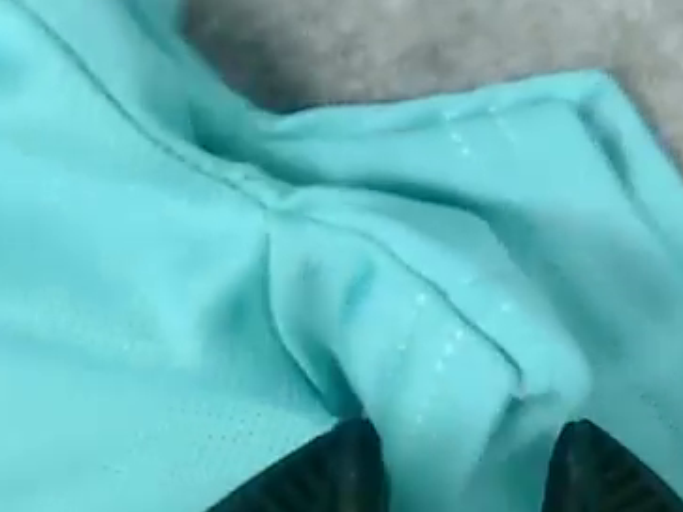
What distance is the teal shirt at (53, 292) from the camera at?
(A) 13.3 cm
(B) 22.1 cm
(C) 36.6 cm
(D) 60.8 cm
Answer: A
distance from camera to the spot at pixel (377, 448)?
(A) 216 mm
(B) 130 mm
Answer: B
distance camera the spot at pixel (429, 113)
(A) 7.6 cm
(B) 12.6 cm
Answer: B
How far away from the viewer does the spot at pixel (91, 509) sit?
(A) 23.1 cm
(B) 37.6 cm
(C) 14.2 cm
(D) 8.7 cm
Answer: C
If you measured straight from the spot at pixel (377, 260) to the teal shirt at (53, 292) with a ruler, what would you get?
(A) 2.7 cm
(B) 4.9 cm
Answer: B
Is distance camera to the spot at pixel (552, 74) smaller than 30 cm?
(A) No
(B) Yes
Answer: B
